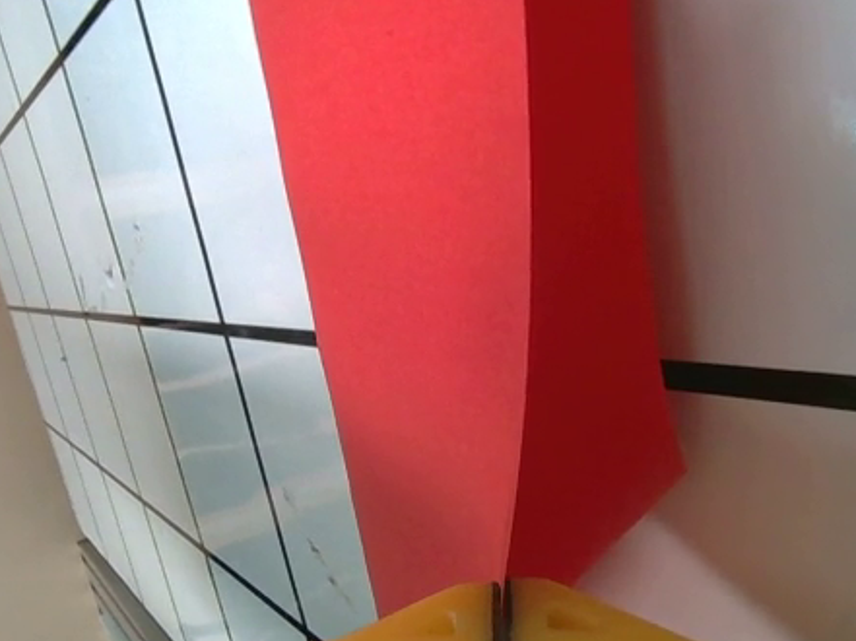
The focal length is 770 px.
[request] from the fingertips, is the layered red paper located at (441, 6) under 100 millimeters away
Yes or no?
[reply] Yes
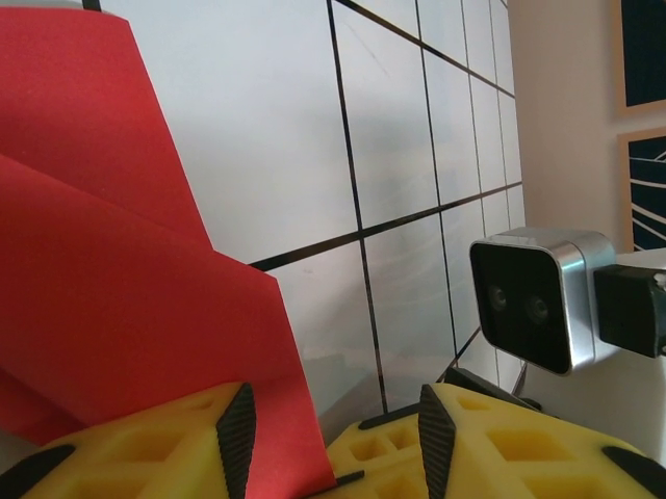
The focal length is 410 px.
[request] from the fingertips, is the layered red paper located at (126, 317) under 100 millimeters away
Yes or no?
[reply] Yes
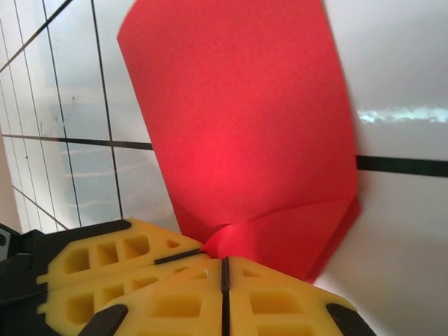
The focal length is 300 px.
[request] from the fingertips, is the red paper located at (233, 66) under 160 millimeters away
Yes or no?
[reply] Yes
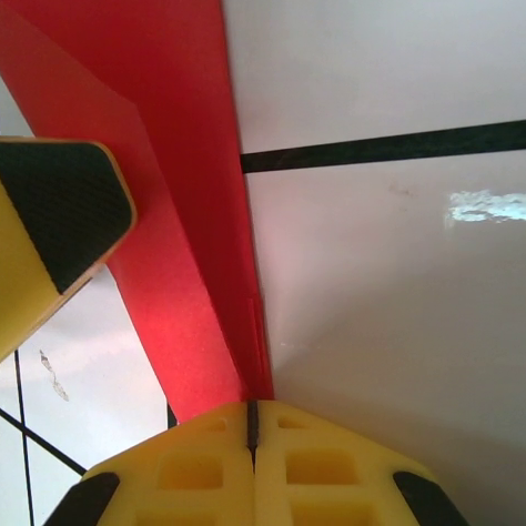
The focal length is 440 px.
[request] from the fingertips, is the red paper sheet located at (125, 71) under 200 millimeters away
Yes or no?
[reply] Yes
